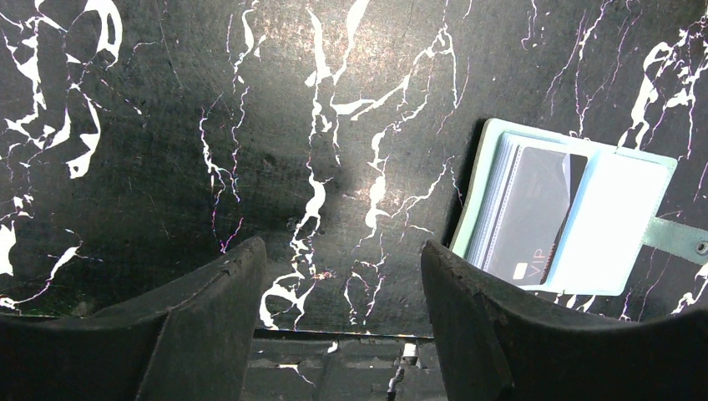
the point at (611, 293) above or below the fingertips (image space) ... below
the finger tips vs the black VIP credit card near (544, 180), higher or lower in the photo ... lower
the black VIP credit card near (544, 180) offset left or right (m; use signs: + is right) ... 0.12
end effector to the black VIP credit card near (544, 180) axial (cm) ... 6
